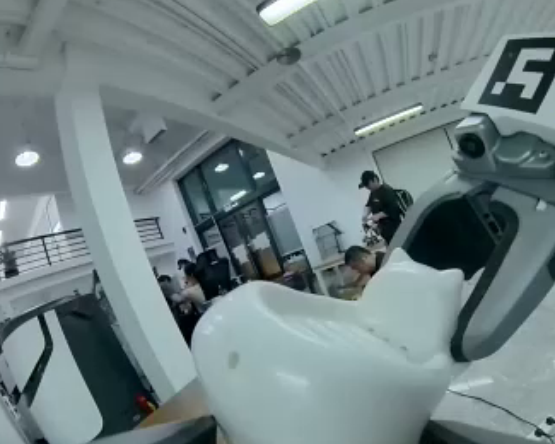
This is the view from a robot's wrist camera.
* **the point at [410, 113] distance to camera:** 168.0in
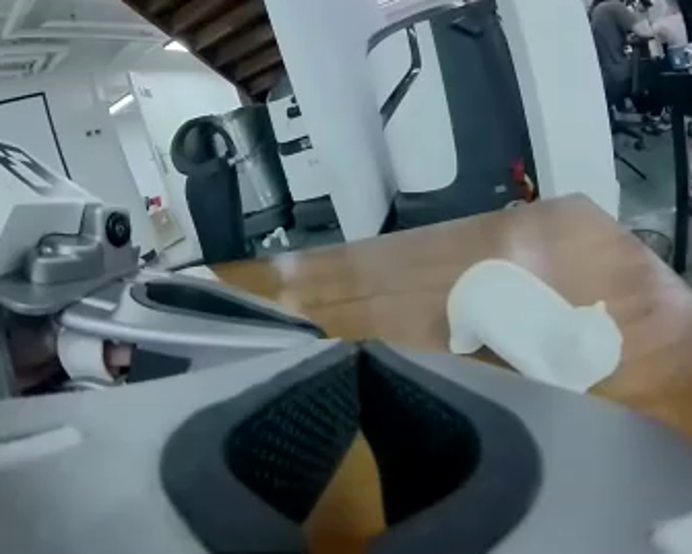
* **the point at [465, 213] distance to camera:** 55.2in
